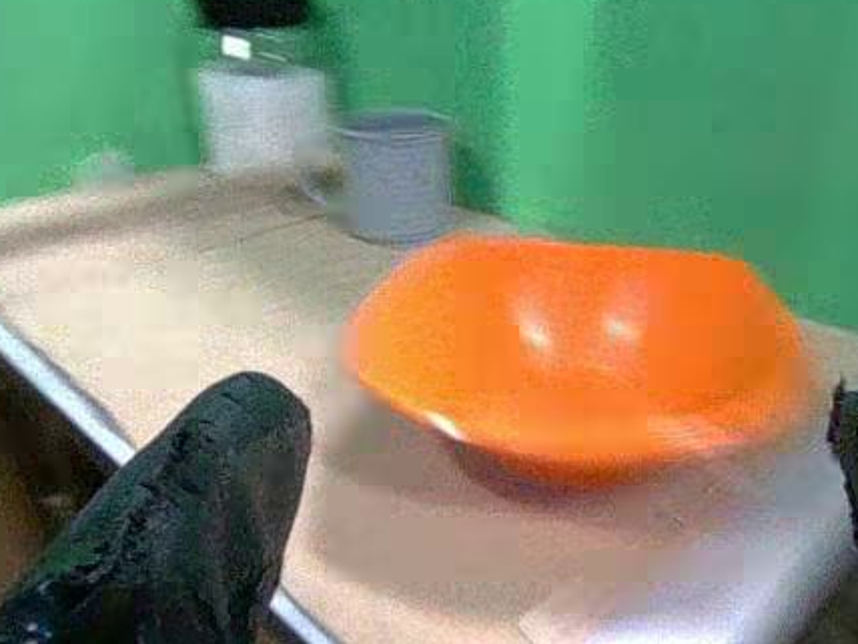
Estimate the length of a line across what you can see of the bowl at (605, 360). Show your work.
Real size ≈ 18.6 cm
Edges: (345, 338), (807, 378)
Size in pixels = √((807 − 345)² + (378 − 338)²) = 464 px
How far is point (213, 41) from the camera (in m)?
0.650
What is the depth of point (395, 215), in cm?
56.7
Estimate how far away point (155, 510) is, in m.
0.067
